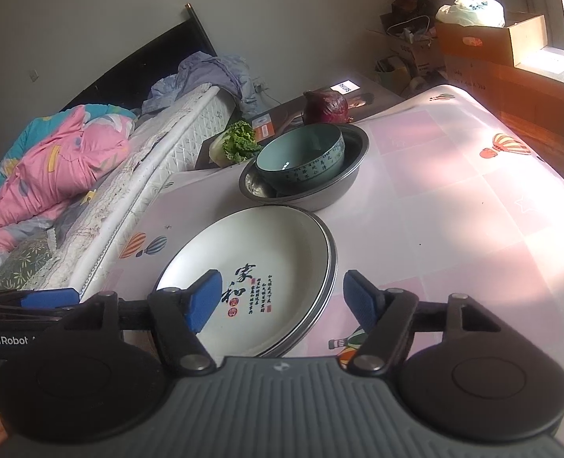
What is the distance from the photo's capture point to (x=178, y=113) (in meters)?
0.994

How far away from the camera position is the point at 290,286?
0.836ft

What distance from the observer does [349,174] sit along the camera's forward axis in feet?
0.948

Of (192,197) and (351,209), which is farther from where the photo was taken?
(192,197)

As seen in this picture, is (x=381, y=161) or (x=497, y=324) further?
(x=381, y=161)

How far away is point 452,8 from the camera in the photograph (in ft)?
1.932

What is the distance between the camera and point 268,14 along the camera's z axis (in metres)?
1.389

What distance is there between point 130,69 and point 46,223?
1353 mm

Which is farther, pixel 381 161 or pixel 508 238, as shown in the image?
pixel 381 161

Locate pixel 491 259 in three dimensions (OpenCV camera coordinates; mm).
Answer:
(173, 29, 199)

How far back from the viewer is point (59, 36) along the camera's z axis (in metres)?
1.337

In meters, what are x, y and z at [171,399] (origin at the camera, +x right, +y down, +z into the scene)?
(-0.020, 0.032, 0.046)

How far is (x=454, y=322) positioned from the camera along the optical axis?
7.1 cm

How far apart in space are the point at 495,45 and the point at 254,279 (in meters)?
0.875

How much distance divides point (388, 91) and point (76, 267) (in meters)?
0.779

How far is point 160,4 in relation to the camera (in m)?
1.310

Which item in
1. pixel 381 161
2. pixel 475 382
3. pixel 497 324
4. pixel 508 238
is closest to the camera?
pixel 475 382

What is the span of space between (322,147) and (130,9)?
1881 millimetres

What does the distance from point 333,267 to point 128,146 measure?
906 mm

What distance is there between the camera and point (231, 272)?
0.300 m

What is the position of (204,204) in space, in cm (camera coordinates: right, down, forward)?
(-12.5, -3.9, 46.6)

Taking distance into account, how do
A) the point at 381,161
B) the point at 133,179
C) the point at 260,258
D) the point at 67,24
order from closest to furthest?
the point at 260,258, the point at 381,161, the point at 133,179, the point at 67,24

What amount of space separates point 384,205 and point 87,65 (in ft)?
7.320
